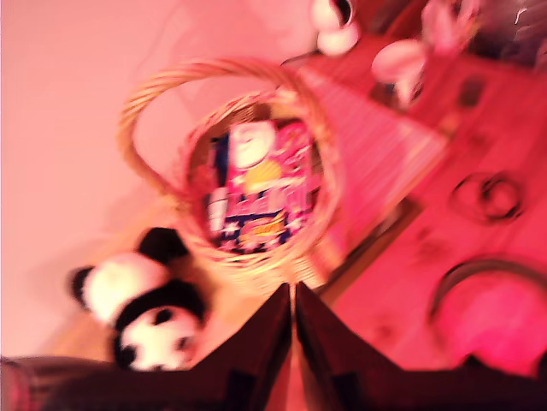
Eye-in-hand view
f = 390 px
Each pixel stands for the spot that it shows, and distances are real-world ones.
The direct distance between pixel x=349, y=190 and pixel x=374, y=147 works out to 2.8 inches.
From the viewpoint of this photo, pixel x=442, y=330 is 19.5 inches away.
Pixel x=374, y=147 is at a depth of 19.8 inches.
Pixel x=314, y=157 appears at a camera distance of 15.2 inches.
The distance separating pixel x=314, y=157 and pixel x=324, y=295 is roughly 10.1 inches.
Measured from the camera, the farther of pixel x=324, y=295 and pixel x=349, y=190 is pixel x=324, y=295.
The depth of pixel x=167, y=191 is 14.5 inches.
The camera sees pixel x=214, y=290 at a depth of 18.6 inches.
